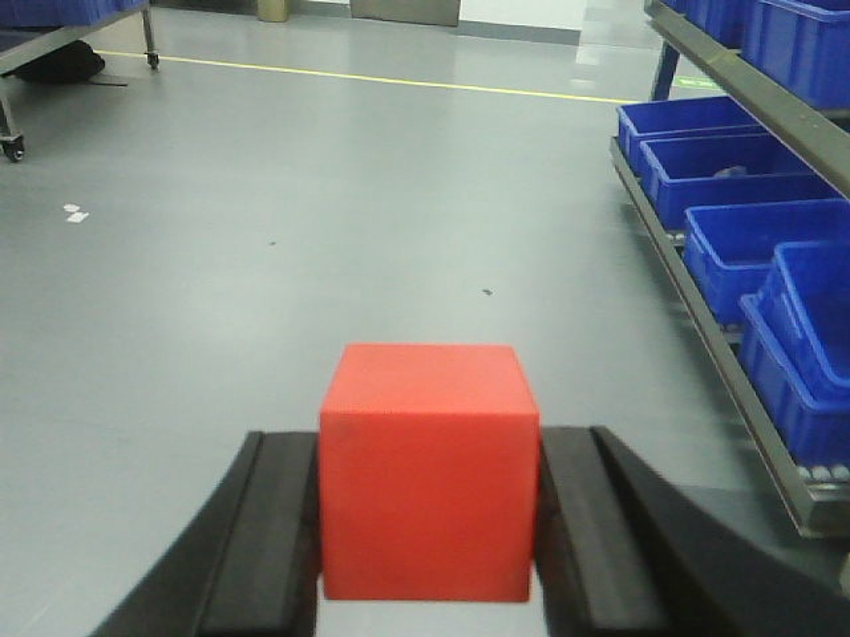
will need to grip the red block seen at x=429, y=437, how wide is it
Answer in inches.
1.4
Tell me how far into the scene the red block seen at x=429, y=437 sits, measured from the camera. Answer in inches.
4.1
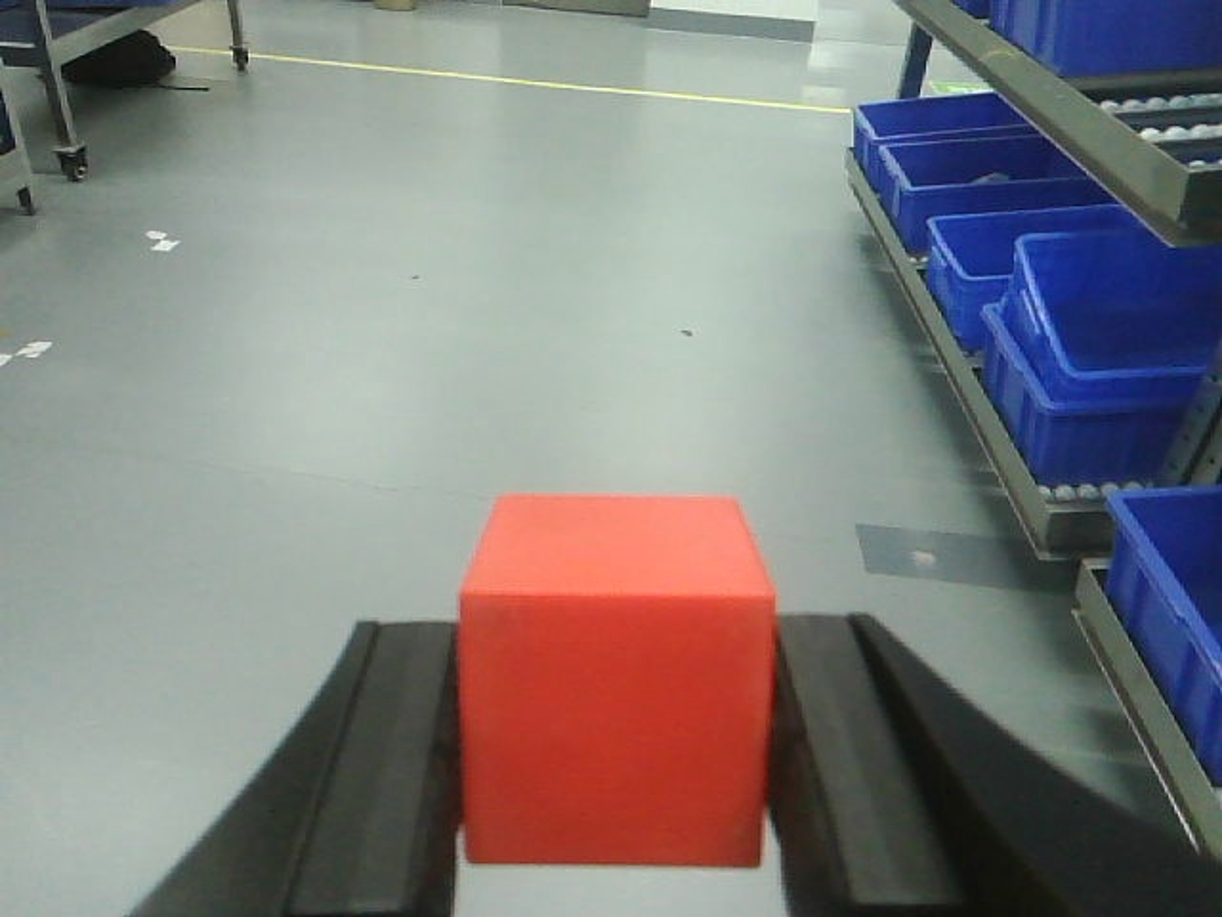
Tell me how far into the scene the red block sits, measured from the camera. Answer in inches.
3.9
